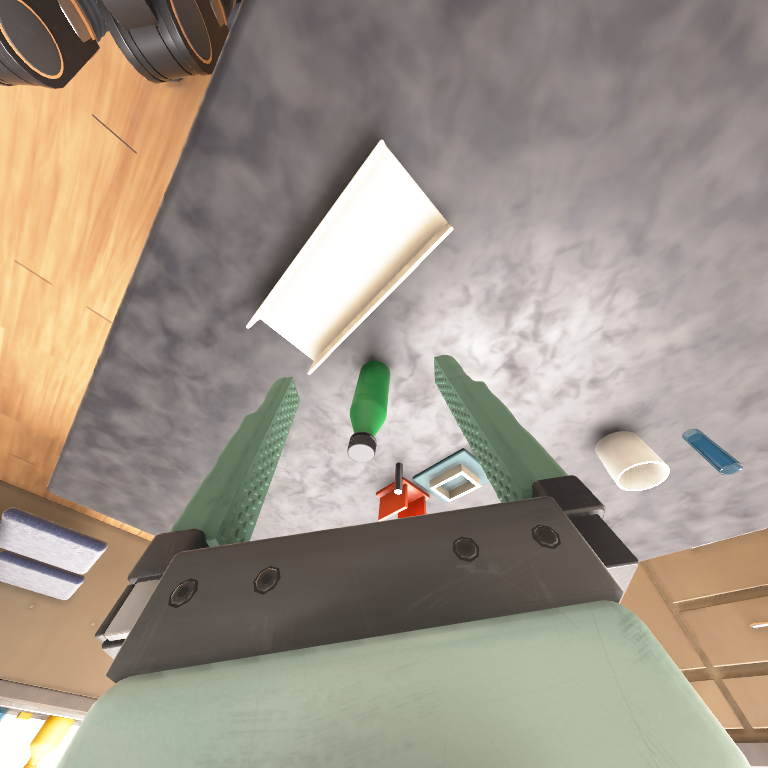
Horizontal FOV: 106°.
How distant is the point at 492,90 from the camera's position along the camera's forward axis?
223mm

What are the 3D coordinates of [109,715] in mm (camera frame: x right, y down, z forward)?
(-37, 44, 38)

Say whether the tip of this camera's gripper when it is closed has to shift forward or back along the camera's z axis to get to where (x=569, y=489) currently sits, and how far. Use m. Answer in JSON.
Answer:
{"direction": "back", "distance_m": 0.096}

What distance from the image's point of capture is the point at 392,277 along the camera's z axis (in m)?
0.30

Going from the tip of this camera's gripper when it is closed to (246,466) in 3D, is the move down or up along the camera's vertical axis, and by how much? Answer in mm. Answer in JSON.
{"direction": "down", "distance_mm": 31}

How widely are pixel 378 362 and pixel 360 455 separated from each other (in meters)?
0.14

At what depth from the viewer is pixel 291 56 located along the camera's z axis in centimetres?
22.0

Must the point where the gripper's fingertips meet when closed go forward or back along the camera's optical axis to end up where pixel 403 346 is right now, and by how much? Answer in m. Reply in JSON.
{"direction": "forward", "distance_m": 0.185}

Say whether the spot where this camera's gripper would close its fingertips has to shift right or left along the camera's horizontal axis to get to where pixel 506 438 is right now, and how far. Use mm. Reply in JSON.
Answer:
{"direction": "right", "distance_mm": 51}

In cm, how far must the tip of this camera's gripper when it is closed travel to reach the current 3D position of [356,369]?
21.1

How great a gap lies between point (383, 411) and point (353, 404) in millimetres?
33

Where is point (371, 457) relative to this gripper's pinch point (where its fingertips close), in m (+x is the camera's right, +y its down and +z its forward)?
(-0.001, 0.071, 0.096)

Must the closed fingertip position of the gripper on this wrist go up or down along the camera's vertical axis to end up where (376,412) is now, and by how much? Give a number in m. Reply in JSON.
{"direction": "down", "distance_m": 0.032}

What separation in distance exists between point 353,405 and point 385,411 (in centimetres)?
3.4

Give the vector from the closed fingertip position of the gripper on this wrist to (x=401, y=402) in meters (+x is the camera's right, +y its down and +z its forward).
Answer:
(0.035, 0.029, 0.235)

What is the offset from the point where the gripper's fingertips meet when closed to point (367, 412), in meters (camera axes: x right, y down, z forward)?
(-0.006, 0.031, 0.119)

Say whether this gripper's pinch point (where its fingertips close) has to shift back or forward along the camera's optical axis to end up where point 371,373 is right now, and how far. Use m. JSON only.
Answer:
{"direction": "forward", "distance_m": 0.171}

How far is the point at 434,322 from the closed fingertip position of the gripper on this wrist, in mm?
192

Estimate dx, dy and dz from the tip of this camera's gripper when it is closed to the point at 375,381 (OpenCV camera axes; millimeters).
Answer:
(1, 0, 158)

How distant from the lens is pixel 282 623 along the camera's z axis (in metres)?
0.05
